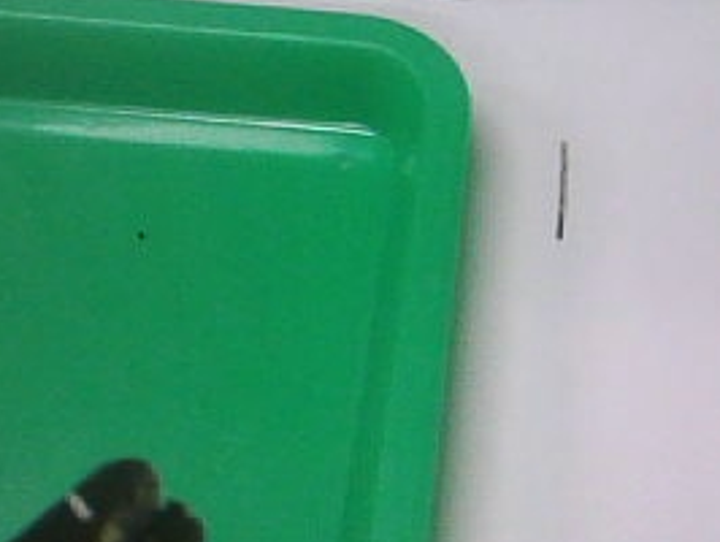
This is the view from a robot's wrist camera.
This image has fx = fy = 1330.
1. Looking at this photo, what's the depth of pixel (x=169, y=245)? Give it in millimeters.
About 404mm.
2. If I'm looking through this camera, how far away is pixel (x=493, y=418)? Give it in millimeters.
About 370mm.
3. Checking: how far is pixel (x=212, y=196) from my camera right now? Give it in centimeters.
About 41.3cm.
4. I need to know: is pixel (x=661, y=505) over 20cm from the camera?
Yes.
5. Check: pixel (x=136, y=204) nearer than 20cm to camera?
No.
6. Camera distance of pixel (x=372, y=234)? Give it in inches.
About 15.9in.
